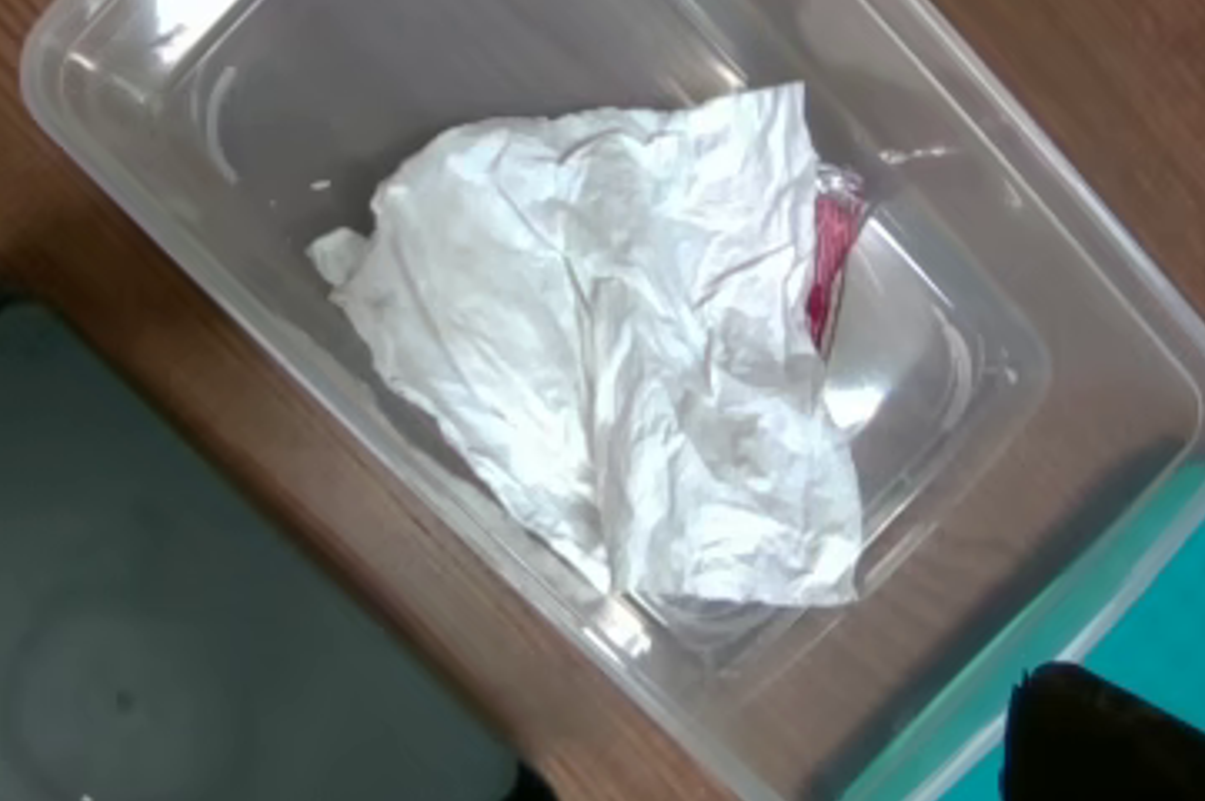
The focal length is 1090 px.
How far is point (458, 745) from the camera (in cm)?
39.2
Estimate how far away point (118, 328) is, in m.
0.371
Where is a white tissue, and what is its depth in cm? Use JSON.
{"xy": [582, 265], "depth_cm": 33.7}
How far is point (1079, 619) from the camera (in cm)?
31.6
